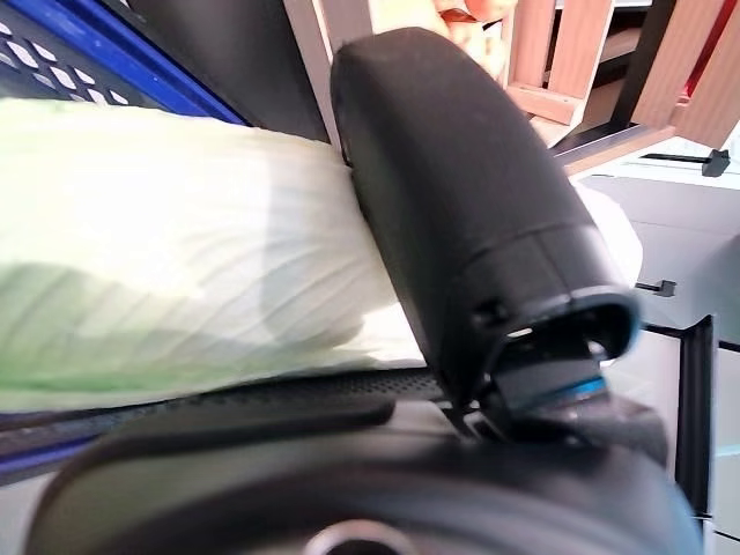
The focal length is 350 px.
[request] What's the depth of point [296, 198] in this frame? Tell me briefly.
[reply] Maybe 86 millimetres.
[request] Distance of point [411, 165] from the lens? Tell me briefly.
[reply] Depth: 63 millimetres.
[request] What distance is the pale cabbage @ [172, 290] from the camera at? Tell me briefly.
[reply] Approximately 77 millimetres.
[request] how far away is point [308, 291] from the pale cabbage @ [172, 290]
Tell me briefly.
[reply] Around 29 millimetres.
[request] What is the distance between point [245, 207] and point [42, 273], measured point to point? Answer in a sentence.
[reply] They're about 41 millimetres apart.
